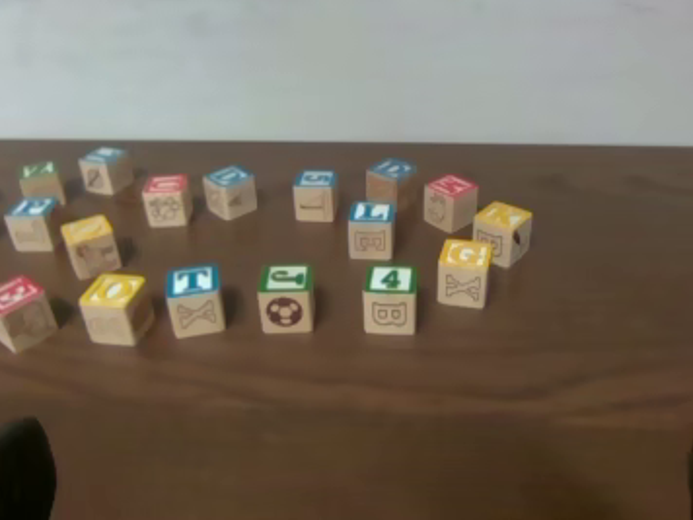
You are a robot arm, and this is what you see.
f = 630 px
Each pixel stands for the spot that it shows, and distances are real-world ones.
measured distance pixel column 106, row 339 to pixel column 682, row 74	52.0 cm
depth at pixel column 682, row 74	55.0 cm
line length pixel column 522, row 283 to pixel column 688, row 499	16.9 cm
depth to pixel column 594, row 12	53.0 cm
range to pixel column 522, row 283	41.3 cm
